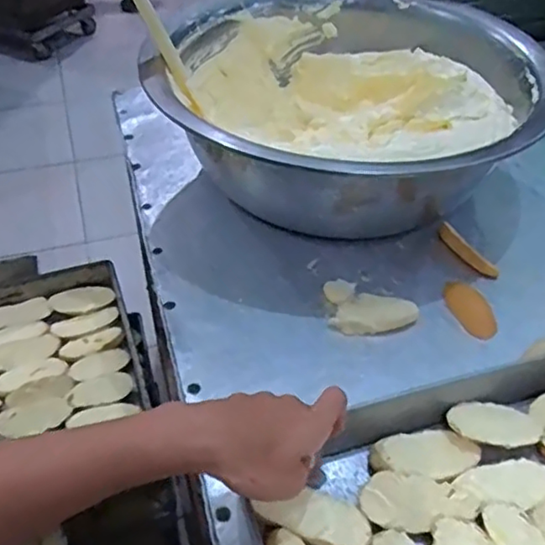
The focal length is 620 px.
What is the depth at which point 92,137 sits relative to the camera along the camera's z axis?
6.057 feet

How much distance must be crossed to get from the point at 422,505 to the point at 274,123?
551 mm

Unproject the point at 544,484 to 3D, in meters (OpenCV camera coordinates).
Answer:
(0.211, 0.165, 0.483)

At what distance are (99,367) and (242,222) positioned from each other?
29.5 centimetres

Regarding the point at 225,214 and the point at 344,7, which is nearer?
the point at 225,214

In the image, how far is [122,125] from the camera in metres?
0.872

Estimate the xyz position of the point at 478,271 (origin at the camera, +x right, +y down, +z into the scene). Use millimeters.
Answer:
(225, -1, 673)

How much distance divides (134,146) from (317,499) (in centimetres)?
55.9

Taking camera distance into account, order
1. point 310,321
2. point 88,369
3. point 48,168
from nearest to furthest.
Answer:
1. point 310,321
2. point 88,369
3. point 48,168

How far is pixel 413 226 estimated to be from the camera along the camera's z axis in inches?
27.38

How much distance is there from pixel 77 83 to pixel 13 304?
136.5 cm

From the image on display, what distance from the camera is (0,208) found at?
167.9cm

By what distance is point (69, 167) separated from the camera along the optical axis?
176.5cm

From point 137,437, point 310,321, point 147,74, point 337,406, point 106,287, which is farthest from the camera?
point 106,287

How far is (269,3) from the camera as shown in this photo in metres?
0.842

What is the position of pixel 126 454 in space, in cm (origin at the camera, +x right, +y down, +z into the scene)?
(-8.0, 10.0, 34.2)

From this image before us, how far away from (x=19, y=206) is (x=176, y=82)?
114.8 centimetres

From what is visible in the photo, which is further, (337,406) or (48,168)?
(48,168)

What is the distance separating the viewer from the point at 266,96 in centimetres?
88.5

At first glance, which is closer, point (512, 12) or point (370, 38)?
point (370, 38)

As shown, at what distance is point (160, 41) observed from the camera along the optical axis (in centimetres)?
71.8

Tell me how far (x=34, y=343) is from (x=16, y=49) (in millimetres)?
1679

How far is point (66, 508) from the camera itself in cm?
33.9
